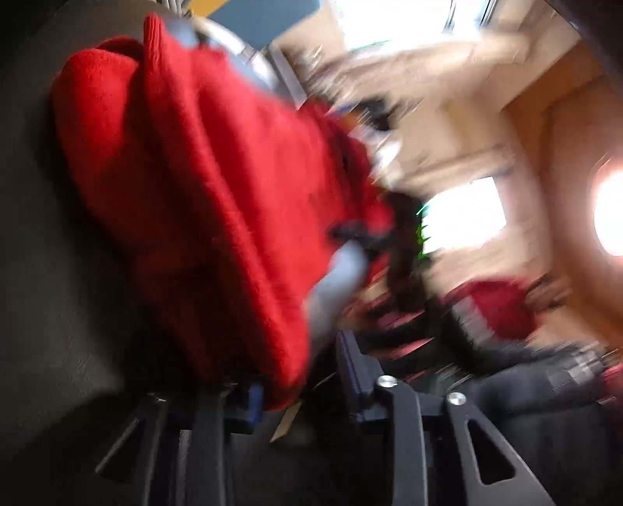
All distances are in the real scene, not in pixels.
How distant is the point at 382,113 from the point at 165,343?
9.476 feet

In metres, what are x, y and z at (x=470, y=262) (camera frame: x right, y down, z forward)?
(2.384, -0.119, 2.914)

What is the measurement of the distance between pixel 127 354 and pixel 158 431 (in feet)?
0.179

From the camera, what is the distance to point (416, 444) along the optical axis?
0.049m

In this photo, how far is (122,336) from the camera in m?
0.087

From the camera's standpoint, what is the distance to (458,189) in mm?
2712

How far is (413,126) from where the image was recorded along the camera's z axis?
260.9 centimetres

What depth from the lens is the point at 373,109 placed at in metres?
2.167

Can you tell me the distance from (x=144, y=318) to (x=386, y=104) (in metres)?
2.901

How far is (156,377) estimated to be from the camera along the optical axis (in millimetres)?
97

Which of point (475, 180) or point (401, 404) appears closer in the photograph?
point (401, 404)

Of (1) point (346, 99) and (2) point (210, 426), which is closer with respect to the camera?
(2) point (210, 426)

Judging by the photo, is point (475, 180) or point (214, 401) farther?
point (475, 180)

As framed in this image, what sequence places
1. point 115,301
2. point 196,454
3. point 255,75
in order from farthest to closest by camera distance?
point 255,75, point 115,301, point 196,454

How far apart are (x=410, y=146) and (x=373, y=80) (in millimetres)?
1740

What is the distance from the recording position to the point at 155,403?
2.54 inches

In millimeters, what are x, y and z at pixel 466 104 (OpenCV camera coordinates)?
(2241, -2338, 2184)

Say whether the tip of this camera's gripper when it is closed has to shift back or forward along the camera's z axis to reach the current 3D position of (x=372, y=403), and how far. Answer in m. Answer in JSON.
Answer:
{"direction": "back", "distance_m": 0.052}

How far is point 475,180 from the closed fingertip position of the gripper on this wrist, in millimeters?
3624

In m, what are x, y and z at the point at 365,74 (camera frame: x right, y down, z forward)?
(0.430, -1.445, 1.285)

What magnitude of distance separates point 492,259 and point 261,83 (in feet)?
12.174

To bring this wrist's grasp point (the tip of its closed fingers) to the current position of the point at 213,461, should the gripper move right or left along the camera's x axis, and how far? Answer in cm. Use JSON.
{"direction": "left", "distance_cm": 2.4}

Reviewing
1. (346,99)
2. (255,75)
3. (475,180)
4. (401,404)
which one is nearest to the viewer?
(401,404)

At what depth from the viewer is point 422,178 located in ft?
9.386

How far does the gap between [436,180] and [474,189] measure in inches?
23.05

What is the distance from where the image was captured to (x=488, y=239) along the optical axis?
272.0 centimetres

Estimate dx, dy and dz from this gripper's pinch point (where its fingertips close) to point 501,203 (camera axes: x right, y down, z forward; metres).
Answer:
(2.789, -0.988, 2.358)
